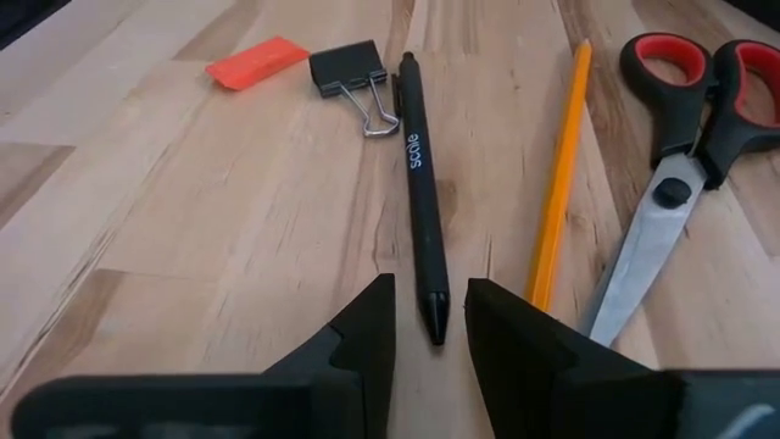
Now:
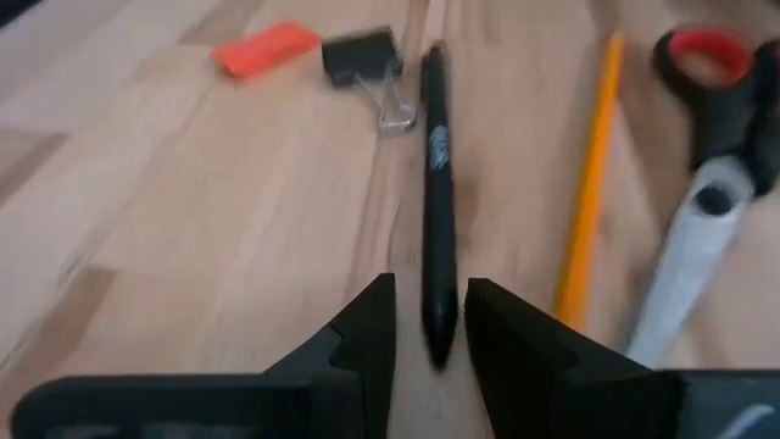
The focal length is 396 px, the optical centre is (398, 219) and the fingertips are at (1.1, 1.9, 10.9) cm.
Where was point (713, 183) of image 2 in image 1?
[668, 179]
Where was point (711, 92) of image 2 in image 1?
[670, 94]
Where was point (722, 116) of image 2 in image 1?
[678, 116]
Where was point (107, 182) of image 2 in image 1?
[112, 191]
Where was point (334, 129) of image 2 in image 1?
[322, 137]
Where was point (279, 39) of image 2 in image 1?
[269, 54]
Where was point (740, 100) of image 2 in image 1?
[696, 101]
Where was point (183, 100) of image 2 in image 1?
[180, 113]
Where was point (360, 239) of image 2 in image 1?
[347, 238]
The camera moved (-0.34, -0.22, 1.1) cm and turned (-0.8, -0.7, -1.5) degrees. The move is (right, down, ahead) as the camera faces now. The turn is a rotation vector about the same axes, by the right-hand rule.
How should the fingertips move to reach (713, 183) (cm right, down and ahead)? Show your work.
Match in image 1: (668, 179)
Lens distortion: small
With the camera's turn undone = (668, 179) rotated by (0.8, 0.7, 1.5) degrees = (677, 180)
Parallax in x = 677 - 713 = -36 px
Pixels from centre = 677 - 398 = 279 px
Depth = (focal length * move right - pixels from centre * move ahead) / parallax = (396 * (-0.34) - 279 * 1.1) / (-36) = (-134.64 - 306.9) / (-36) = -441.54 / (-36) = 12.3 cm
Right of the camera = (x - centre x) * depth / focal length = (713 - 398) * 12.3 / 396 = 9.8 cm
Down from the camera = (y - centre y) * depth / focal length = (183 - 219) * 12.3 / 396 = -1.1 cm
Offset = (right, down, depth) - fingertips = (9.8, -1.1, 12.3) - (1.1, 1.9, 10.9) = (8.7, -3.0, 1.4) cm
Between the fingers? no
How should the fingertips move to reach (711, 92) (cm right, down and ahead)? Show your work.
Match in image 1: (670, 94)
Lens distortion: small
With the camera's turn undone = (670, 94) rotated by (0.8, 0.7, 1.5) degrees = (682, 94)
Parallax in x = 682 - 711 = -29 px
Pixels from centre = 682 - 398 = 284 px
Depth = (focal length * move right - pixels from centre * move ahead) / parallax = (396 * (-0.34) - 284 * 1.1) / (-29) = (-134.64 - 312.4) / (-29) = -447.04 / (-29) = 15.4 cm
Right of the camera = (x - centre x) * depth / focal length = (711 - 398) * 15.4 / 396 = 12.2 cm
Down from the camera = (y - centre y) * depth / focal length = (92 - 219) * 15.4 / 396 = -4.9 cm
Offset = (right, down, depth) - fingertips = (12.2, -4.9, 15.4) - (1.1, 1.9, 10.9) = (11.1, -6.8, 4.5) cm
Between the fingers? no
